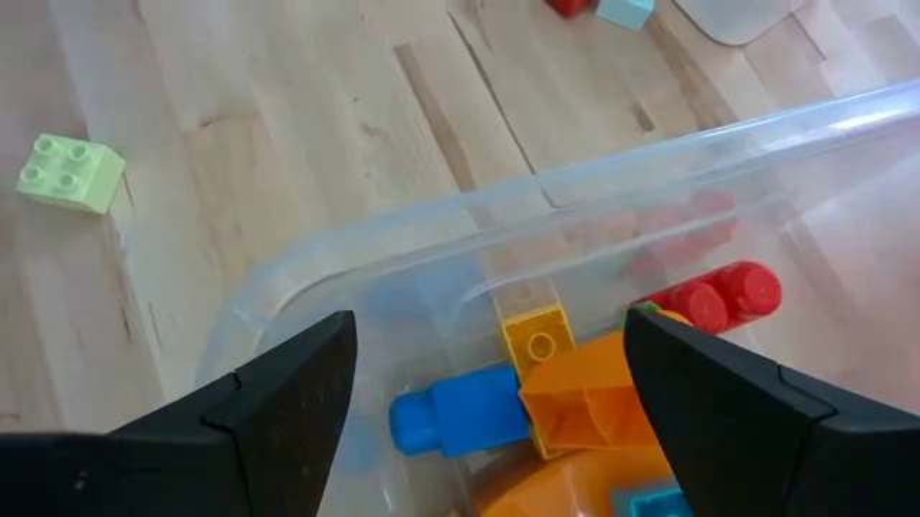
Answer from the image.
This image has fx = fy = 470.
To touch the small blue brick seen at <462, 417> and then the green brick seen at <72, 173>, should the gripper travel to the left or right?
left
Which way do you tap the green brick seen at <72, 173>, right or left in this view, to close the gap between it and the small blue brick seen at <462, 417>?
right
